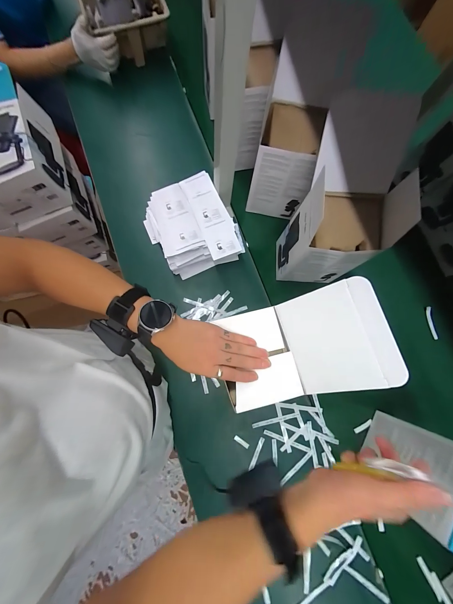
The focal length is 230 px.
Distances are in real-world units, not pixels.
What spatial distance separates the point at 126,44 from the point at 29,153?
0.50 meters

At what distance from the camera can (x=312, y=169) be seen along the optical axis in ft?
1.58

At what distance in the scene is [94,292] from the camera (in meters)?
0.33

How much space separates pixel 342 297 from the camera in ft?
1.07

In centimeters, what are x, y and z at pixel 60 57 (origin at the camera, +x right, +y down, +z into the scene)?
(-49.4, -71.8, 68.5)

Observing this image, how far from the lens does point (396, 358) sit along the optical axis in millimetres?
287

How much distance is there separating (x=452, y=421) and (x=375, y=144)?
767 millimetres

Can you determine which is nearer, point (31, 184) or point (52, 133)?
point (31, 184)

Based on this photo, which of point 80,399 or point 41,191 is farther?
point 41,191

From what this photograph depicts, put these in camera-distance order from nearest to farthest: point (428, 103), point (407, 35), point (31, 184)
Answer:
point (31, 184)
point (428, 103)
point (407, 35)

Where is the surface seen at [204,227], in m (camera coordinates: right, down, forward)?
(-0.057, -0.183, 0.577)

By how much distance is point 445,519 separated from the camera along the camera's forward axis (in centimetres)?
35.8

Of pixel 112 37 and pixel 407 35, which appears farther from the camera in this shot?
pixel 407 35

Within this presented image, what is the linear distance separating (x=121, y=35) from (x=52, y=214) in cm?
56.5

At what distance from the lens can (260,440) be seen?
21.77 inches

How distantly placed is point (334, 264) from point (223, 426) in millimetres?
449

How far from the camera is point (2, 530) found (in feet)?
0.54

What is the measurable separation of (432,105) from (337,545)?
3.457 feet

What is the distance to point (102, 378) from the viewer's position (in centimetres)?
31.7

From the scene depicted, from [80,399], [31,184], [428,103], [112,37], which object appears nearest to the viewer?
[80,399]

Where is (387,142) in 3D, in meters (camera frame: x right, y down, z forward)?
(0.289, -0.287, 0.431)

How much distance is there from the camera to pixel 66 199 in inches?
22.62

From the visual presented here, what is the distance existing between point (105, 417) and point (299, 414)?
1.485ft
